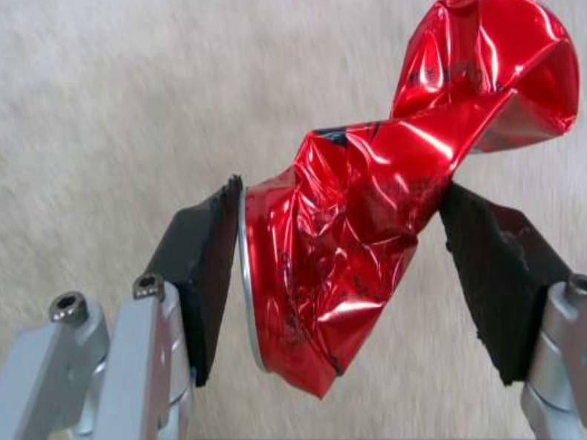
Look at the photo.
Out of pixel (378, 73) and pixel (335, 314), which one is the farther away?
pixel (378, 73)

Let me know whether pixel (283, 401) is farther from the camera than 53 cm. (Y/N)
N

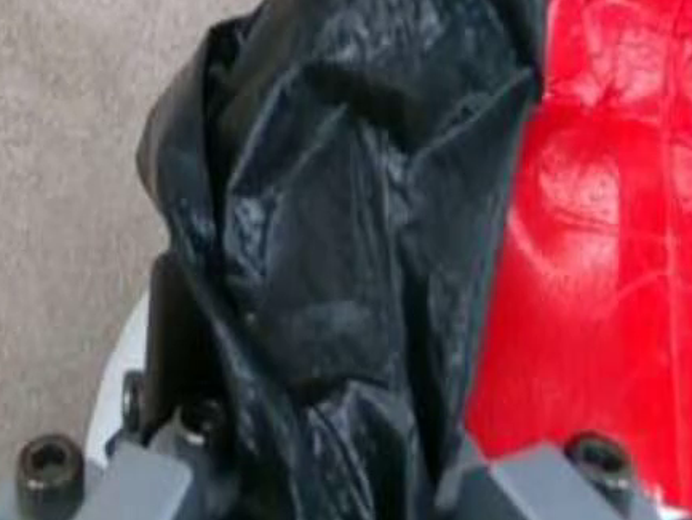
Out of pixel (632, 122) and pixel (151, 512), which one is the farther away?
pixel (632, 122)

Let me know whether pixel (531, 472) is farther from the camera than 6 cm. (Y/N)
Y

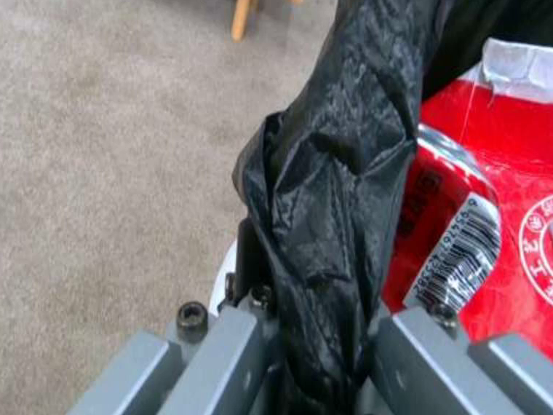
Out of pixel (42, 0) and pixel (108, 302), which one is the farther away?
pixel (42, 0)

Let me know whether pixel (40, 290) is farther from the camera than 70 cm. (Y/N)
N

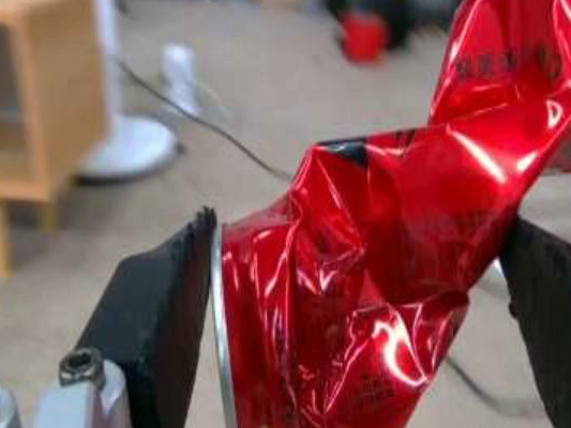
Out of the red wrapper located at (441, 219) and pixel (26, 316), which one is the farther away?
pixel (26, 316)

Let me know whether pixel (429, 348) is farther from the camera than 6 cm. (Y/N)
Y

